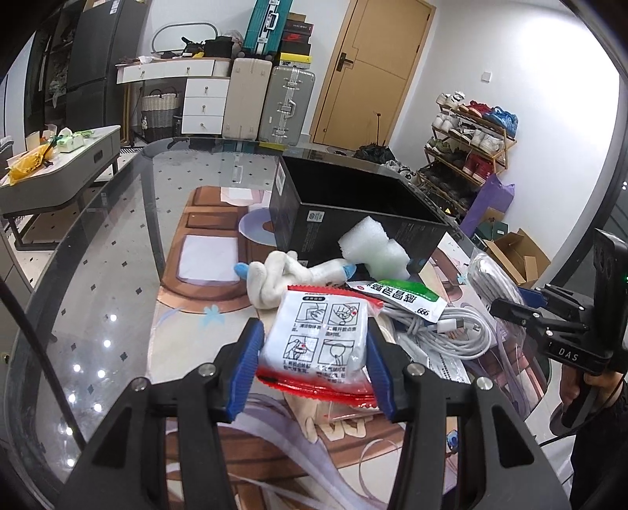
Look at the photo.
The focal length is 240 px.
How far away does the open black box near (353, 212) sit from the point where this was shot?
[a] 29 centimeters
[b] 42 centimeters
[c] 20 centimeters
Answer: c
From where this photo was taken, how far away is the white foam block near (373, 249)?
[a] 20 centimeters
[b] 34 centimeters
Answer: a
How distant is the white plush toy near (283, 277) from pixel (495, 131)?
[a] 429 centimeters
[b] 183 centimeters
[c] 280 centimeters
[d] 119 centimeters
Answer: b
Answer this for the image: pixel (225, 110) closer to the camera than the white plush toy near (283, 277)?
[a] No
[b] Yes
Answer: a
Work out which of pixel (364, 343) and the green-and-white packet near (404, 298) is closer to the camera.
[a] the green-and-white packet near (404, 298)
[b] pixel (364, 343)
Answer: b
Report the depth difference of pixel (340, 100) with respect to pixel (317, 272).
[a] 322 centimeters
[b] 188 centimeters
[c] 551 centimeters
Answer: b
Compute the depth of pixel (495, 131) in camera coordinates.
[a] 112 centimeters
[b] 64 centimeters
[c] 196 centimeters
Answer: a
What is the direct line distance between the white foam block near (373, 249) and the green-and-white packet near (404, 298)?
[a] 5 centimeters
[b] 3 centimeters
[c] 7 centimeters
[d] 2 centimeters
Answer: a
